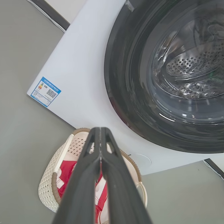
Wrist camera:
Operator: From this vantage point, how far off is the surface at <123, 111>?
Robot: About 18.2in from the camera.
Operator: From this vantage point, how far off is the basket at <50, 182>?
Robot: About 14.1in from the camera.
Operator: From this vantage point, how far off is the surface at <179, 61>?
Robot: About 15.9in from the camera.
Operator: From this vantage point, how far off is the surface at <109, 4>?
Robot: About 12.1in from the camera.
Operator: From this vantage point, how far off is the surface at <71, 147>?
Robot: About 18.4in from the camera.
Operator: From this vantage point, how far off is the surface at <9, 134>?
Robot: About 18.0in from the camera.
